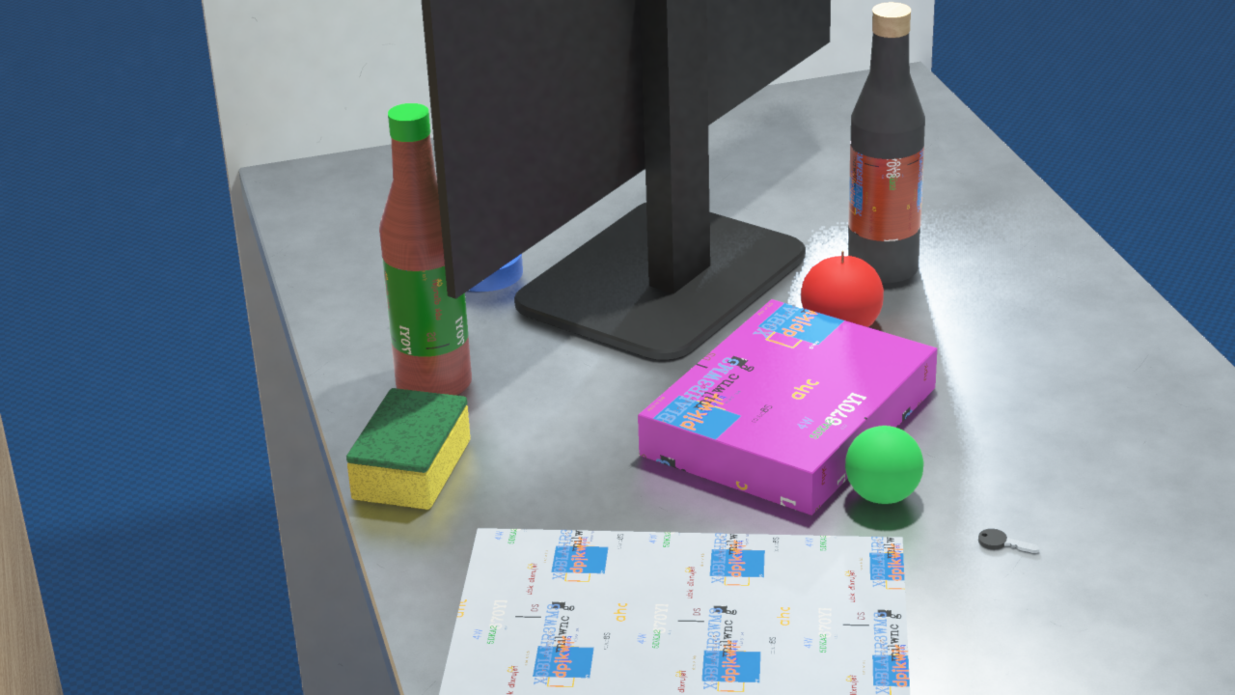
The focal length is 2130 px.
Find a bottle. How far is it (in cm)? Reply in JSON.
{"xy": [420, 266], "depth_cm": 158.3}
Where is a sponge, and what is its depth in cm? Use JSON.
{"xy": [408, 448], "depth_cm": 152.1}
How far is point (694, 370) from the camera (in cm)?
160.0
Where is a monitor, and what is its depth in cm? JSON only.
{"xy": [590, 127], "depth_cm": 162.7}
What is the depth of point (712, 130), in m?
2.032
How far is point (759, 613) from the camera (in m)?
1.410
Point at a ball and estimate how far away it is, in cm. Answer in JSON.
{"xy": [884, 464], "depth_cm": 147.5}
